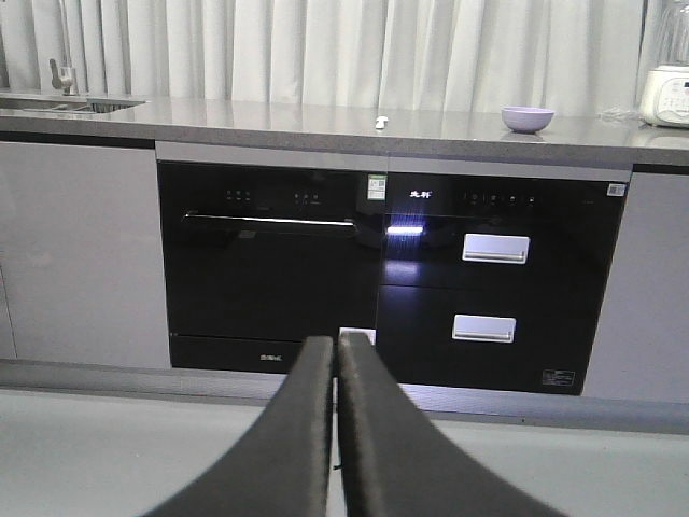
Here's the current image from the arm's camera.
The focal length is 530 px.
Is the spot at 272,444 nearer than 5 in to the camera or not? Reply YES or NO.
YES
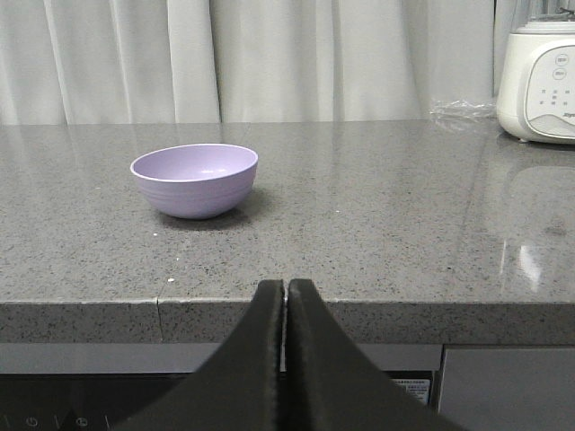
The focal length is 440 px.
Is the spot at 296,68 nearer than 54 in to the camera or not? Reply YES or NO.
YES
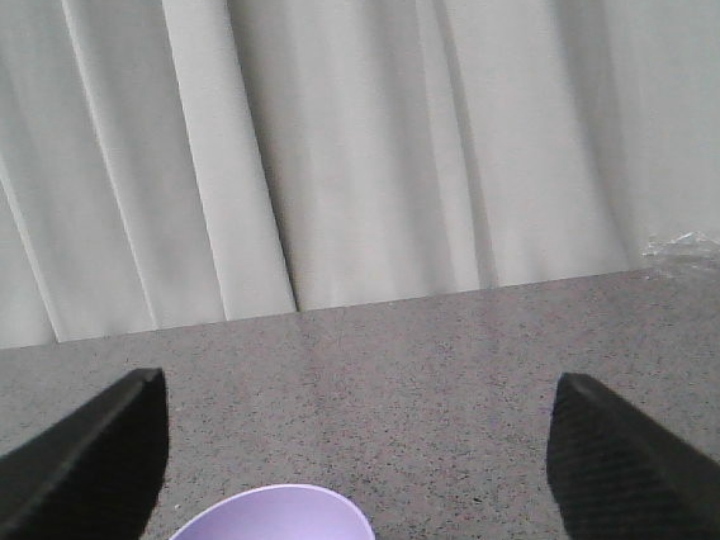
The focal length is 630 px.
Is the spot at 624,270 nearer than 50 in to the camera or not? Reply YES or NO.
YES
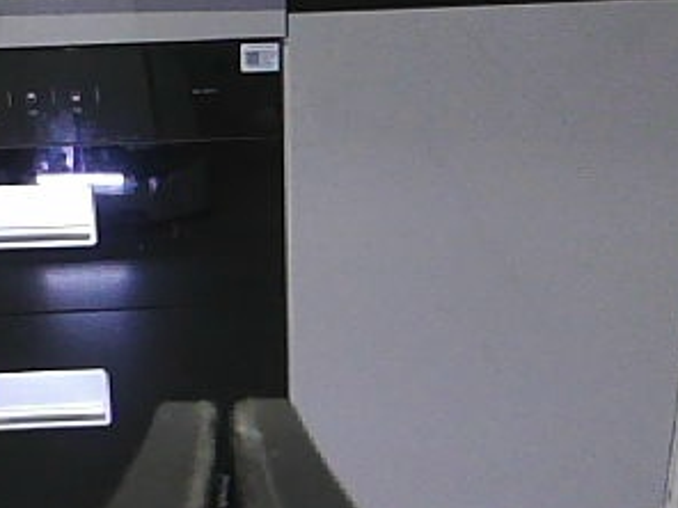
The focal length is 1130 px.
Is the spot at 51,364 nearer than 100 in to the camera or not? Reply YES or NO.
YES
